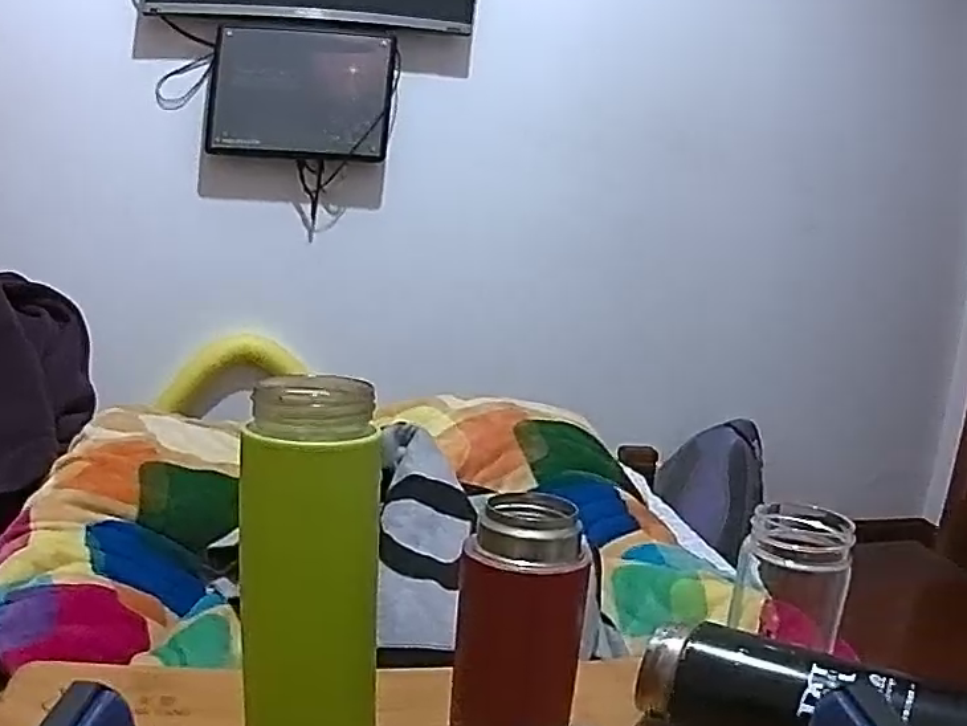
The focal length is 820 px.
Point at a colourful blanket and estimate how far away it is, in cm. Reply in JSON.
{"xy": [154, 531], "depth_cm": 83.5}
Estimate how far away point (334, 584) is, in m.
0.344
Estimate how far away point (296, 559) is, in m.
0.336
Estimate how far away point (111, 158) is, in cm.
161.9
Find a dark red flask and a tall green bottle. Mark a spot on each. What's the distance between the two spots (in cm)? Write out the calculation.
Dark red flask: pixel (522, 628), depth ≈ 36.4 cm
Tall green bottle: pixel (309, 583), depth ≈ 34.0 cm
Offset across the image ≈ 9.5 cm
Depth offset = 36.4 − 34.0 = 2.4 cm
Total distance = √(offset across the image² + depth offset²) = √(9.5² + 2.4²) = 9.8 cm
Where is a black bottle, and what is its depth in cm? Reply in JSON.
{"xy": [755, 680], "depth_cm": 38.1}
